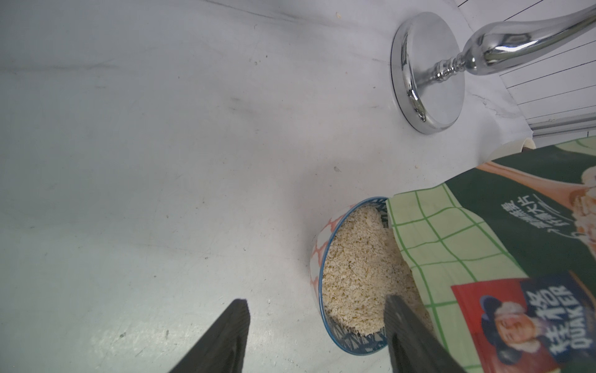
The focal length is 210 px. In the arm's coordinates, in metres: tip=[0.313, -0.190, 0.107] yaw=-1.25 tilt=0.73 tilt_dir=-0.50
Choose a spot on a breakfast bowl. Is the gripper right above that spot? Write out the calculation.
Breakfast bowl: pixel (354, 343)
Spot straight below the gripper: (244, 252)
Gap right in the image ≈ 0.072 m
Gap up in the image ≈ -0.066 m
Image right, in the arm's axes = (cos(yaw), sin(yaw)) = (cos(-1.25), sin(-1.25)) = (0.315, -0.949)
Image up, in the arm's axes = (-sin(yaw), cos(yaw)) = (0.949, 0.315)
Move = gap right × image right + gap up × image up = 0.072 × (0.315, -0.949) + (-0.066) × (0.949, 0.315) = (-0.040, -0.089) m
Target = tip + move = (0.313, -0.190) + (-0.040, -0.089) = (0.273, -0.279) m
Length of the move = √((-0.040)² + (-0.089)²) = 0.098 m
Lined up (within 0.02 m)? 0.098 ≥ 0.02, so no
